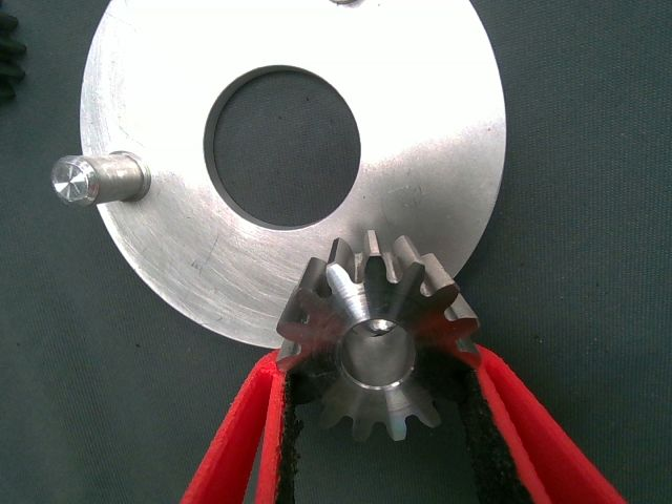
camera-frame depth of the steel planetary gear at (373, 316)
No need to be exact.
8 cm.

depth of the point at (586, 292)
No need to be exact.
13 cm.

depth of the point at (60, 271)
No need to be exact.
15 cm.

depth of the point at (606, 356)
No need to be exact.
13 cm.

